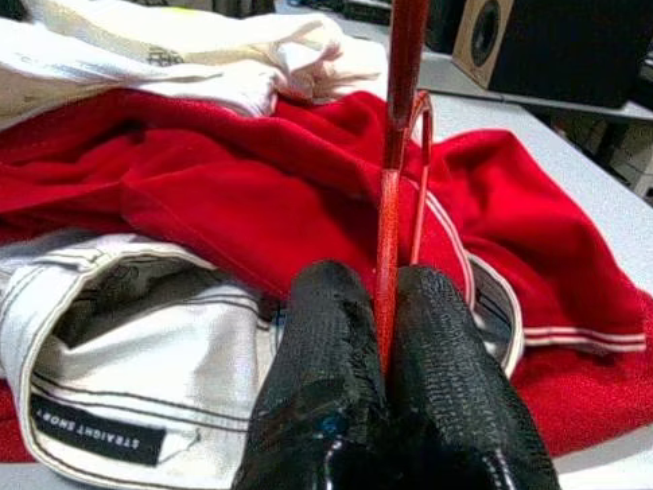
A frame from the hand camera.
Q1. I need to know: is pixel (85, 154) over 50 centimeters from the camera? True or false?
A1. False.

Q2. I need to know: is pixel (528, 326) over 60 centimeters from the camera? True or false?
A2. False.

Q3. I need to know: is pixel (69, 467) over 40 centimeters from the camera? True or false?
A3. False.

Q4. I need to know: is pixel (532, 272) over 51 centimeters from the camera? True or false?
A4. False.

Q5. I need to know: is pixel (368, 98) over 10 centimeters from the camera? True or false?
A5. True.

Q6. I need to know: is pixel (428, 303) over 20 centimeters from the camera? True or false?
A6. False.

